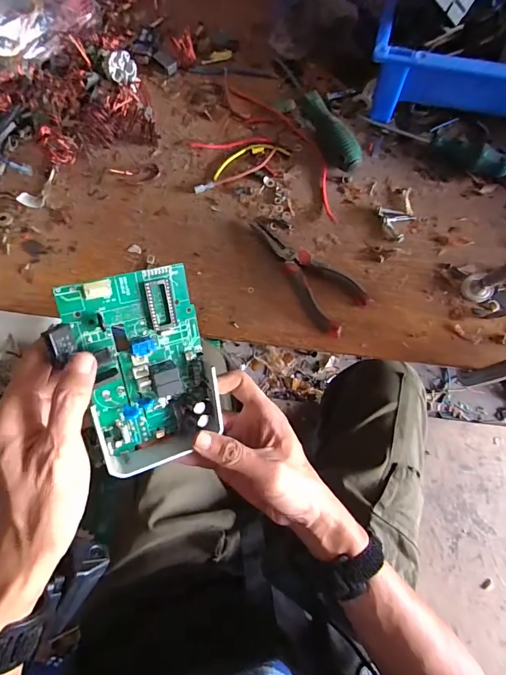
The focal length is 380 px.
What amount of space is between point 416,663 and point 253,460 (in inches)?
8.41

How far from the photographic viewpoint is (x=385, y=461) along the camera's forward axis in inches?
19.73

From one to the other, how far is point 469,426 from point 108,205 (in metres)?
1.06

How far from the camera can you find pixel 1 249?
1.479 feet

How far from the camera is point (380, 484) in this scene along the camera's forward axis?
0.49 m

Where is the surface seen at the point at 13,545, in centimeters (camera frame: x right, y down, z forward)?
(-14.1, 12.2, 22.7)

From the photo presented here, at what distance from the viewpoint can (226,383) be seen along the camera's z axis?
32.4cm

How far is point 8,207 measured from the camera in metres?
0.46

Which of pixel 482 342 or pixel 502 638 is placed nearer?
pixel 482 342

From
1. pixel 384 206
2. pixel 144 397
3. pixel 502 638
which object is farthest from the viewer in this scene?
pixel 502 638

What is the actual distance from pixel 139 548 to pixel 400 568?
320mm

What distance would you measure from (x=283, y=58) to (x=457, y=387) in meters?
0.91

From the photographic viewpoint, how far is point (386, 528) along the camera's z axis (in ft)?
1.55

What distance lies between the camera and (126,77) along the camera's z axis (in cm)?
48.7

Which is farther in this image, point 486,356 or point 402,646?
point 486,356

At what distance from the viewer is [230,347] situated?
3.755ft

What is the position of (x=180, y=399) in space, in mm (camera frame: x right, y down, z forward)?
(-57, 49, 305)

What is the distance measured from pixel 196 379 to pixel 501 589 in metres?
1.03

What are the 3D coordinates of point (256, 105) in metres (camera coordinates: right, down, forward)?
(0.004, -0.288, 0.477)

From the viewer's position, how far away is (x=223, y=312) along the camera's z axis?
41.7 cm

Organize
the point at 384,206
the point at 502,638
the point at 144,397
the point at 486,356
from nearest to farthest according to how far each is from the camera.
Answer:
the point at 144,397
the point at 486,356
the point at 384,206
the point at 502,638

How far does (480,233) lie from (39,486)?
1.512ft
